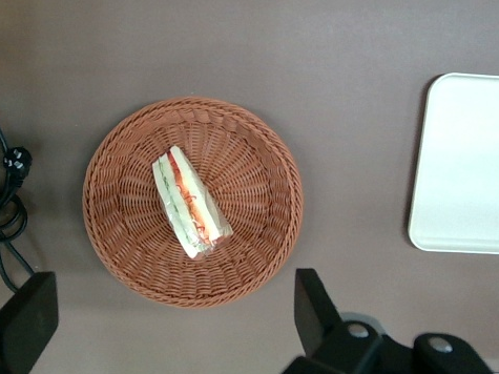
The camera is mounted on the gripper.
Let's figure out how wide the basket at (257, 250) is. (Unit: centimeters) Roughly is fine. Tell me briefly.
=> The real-world width of the basket at (257, 250) is close to 29 centimeters.
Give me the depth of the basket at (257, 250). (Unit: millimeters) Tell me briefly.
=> Measured from the camera, the basket at (257, 250) is 588 millimeters away.
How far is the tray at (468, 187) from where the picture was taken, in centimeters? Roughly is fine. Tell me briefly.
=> From the viewpoint of this photo, the tray at (468, 187) is 60 centimeters away.
